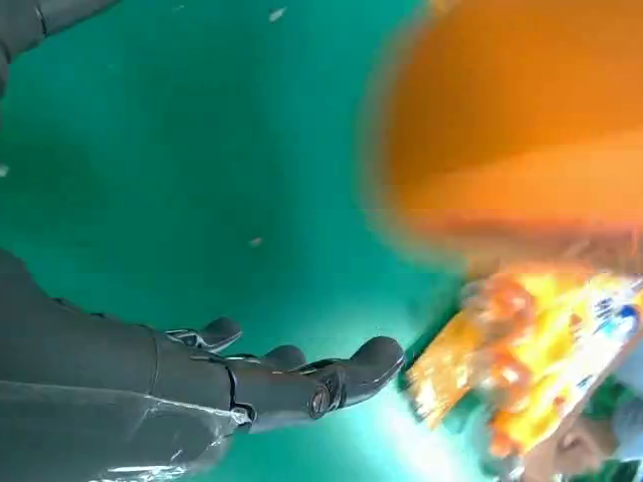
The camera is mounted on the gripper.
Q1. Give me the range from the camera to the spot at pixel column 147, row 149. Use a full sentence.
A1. The spot at pixel column 147, row 149 has a depth from the camera of 191 millimeters.

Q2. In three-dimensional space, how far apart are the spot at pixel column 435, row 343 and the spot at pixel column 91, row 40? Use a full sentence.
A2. In the real scene, the spot at pixel column 435, row 343 and the spot at pixel column 91, row 40 are separated by 358 millimeters, point to point.

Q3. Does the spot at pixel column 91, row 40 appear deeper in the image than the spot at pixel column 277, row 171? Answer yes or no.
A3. No

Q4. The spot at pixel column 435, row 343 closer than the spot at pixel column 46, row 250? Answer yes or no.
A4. No

